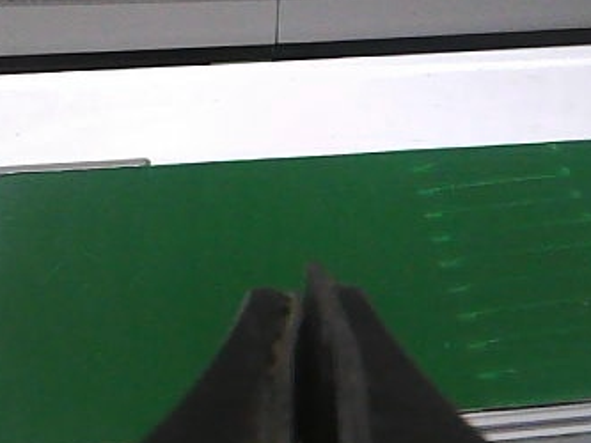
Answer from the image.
sensor-to-surface at (x=538, y=68) distance: 60.5 centimeters
farther from lens, the surface at (x=343, y=218) or the surface at (x=332, y=374): the surface at (x=343, y=218)
the surface at (x=501, y=78) camera range: 59.4 centimeters
lens-to-surface at (x=7, y=123) distance: 54.7 centimeters
depth reading for the surface at (x=572, y=6): 60.7 centimeters
lens-to-surface at (x=281, y=0) distance: 56.9 centimeters
